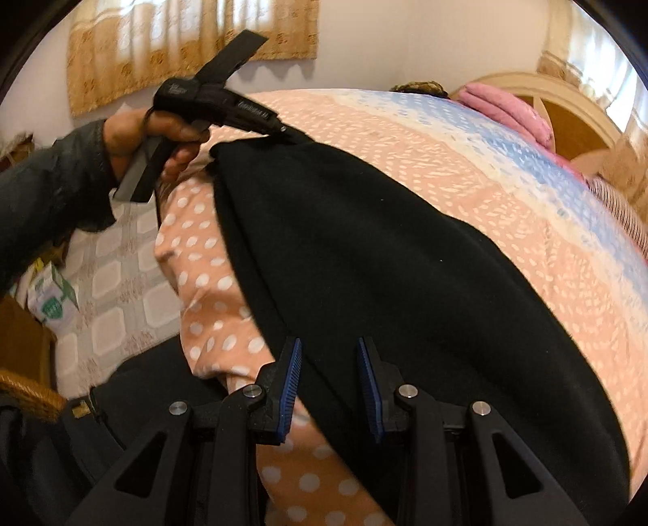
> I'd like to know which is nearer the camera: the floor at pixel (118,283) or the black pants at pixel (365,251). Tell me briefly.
The black pants is closer to the camera.
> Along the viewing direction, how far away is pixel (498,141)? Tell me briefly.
About 20.9 inches.
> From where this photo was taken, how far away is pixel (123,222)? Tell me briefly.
About 41.9 inches.
